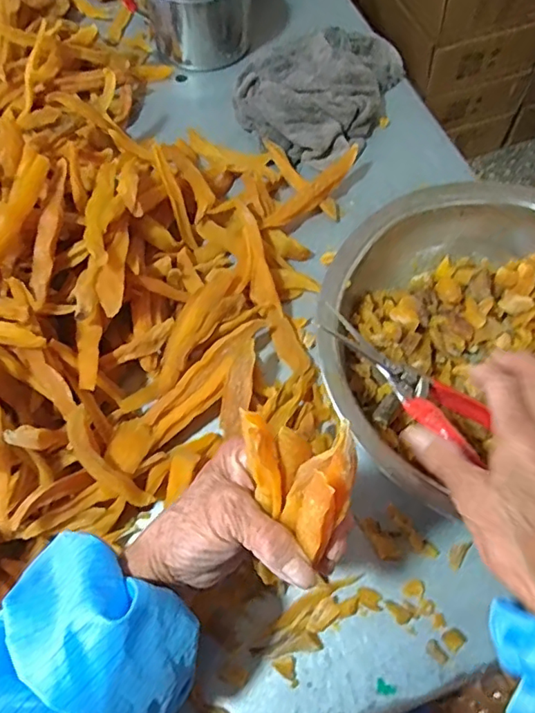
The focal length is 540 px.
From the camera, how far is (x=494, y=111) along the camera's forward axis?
1453 millimetres

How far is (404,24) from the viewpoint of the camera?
1.293 meters

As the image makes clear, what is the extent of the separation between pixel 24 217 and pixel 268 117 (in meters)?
0.297

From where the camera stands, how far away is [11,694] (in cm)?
26.4

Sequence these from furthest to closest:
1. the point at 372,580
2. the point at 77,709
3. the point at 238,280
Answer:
the point at 238,280 → the point at 372,580 → the point at 77,709

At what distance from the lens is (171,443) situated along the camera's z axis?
0.446m

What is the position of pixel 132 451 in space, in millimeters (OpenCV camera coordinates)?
(-107, 76, 429)

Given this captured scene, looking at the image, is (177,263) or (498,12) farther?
(498,12)

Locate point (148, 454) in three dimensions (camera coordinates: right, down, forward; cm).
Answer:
(-9.5, 7.9, 43.4)

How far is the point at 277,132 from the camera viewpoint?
604mm

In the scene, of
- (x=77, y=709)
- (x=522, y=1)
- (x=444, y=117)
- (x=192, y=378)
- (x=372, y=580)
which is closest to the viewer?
(x=77, y=709)

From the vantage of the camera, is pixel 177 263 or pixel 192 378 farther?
pixel 177 263

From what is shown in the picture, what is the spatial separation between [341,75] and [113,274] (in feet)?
1.192

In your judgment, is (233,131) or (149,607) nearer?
(149,607)

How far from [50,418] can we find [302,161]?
38.3 cm

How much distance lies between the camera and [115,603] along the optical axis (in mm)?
284

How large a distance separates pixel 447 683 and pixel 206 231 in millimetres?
435

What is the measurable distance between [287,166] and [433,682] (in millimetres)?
500

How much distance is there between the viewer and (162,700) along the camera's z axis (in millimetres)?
295

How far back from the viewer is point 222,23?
2.163 ft

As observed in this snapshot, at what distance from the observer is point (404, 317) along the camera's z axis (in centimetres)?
46.7

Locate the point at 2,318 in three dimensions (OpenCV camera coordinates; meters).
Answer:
(-0.203, -0.029, 0.413)

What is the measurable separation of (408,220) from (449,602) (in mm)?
307
